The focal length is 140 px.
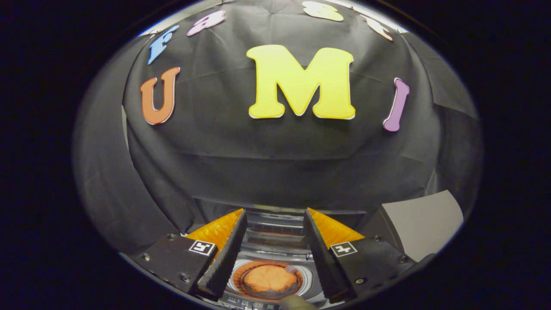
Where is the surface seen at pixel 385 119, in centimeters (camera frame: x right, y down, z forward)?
(42.6, -17.0, 41.4)

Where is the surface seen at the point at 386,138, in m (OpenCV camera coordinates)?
(0.451, -0.085, 0.451)

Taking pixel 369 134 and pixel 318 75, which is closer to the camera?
pixel 318 75

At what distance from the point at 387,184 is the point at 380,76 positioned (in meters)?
0.59

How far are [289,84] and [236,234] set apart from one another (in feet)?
1.46

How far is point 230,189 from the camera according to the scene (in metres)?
0.59

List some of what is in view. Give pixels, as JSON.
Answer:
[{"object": "washing machine", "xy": [275, 234]}, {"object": "grey panel", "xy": [424, 224]}, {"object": "orange garment", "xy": [269, 279]}]

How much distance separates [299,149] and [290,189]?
20.2cm

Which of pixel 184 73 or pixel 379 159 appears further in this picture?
pixel 379 159

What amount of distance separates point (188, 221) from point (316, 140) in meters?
1.07

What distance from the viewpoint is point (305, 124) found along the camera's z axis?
0.45 m

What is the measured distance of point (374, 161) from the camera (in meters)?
0.50

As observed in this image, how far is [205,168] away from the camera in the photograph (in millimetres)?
549

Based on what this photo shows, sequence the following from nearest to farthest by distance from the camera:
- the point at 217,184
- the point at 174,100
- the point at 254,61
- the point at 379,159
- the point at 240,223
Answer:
the point at 240,223, the point at 254,61, the point at 174,100, the point at 379,159, the point at 217,184

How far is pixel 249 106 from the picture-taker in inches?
16.74

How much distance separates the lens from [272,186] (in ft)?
1.85

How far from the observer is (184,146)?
50.0cm

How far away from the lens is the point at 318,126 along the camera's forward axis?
1.467 feet
